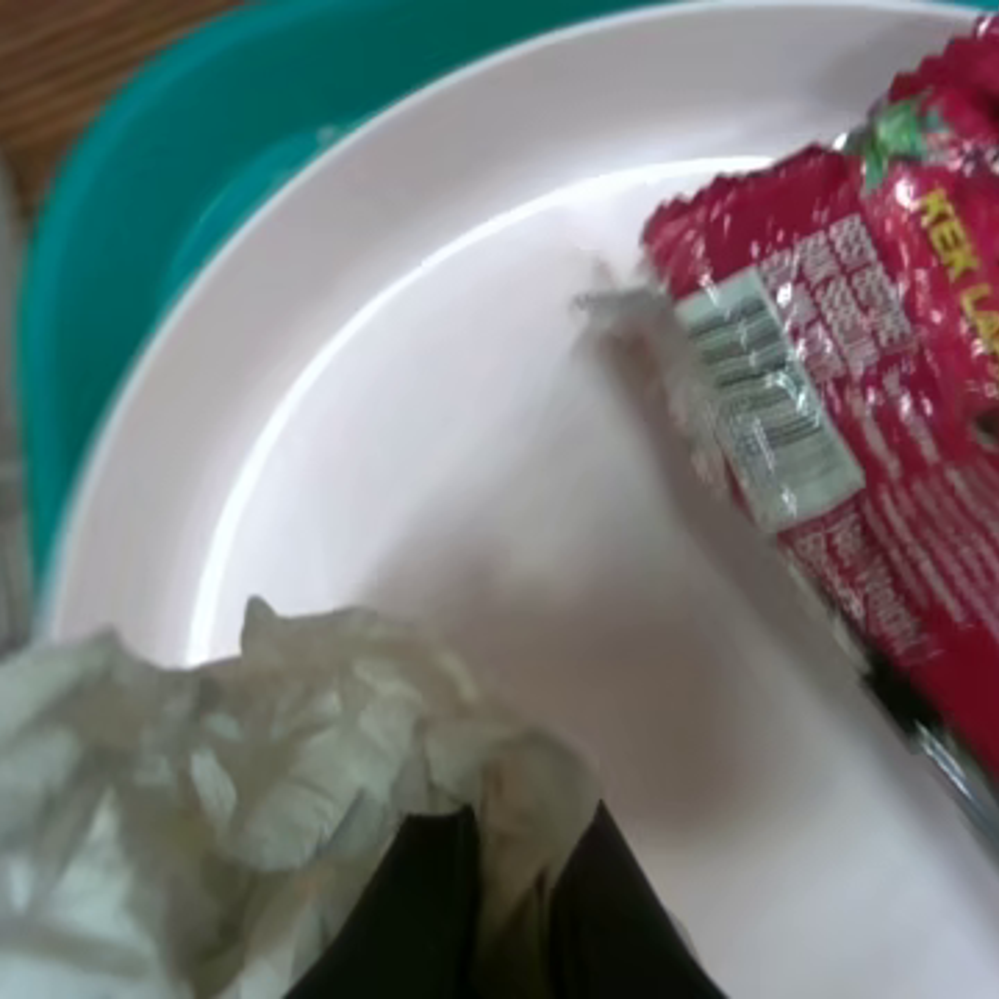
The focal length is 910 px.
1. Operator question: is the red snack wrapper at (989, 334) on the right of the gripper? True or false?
true
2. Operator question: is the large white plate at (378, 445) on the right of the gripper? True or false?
false
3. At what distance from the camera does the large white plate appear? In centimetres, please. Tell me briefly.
Somewhere near 13.2 cm.
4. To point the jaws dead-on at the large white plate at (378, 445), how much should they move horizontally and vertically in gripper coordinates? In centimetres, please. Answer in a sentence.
It's 1.9 cm left and 2.1 cm up in the gripper's frame.
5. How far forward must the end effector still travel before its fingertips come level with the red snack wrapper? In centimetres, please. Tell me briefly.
Approx. 3.1 cm.
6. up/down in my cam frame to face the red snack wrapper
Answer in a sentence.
That's a move up.
